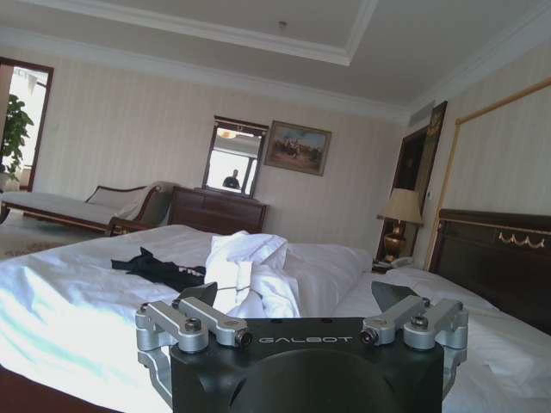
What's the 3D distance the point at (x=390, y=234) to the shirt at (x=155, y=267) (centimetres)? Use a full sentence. The point at (x=390, y=234) and the shirt at (x=155, y=267) sit about 245.7 cm from each other.
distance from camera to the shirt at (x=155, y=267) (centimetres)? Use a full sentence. The shirt at (x=155, y=267) has a depth from the camera of 129.7 cm.
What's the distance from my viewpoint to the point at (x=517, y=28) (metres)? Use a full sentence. Relative to the camera, the point at (x=517, y=28) sits at a depth of 2.264 m.
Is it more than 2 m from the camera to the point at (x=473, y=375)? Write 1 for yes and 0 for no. 0
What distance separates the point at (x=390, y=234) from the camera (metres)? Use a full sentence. From the viewpoint of this photo, the point at (x=390, y=234) is 3.209 m away.
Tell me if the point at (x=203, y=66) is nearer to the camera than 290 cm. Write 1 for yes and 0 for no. 0
